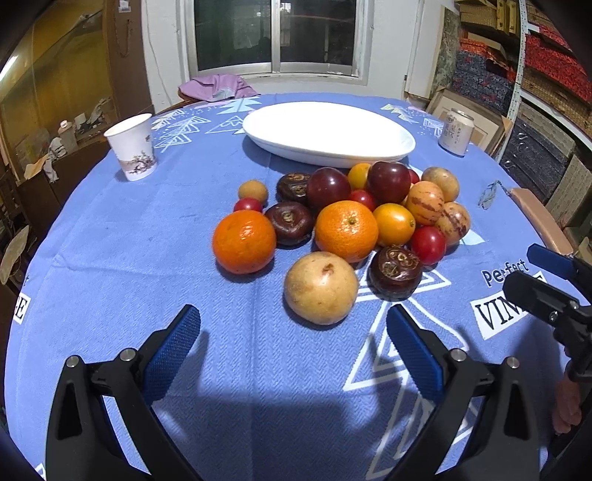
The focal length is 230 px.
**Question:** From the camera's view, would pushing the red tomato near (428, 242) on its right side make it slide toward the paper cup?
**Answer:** yes

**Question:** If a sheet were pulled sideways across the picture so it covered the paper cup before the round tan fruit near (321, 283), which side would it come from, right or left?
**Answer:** left

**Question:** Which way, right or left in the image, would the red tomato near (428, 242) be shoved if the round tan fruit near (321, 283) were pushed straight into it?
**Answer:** right

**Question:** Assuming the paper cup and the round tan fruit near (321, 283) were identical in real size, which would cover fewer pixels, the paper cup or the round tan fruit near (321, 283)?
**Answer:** the paper cup

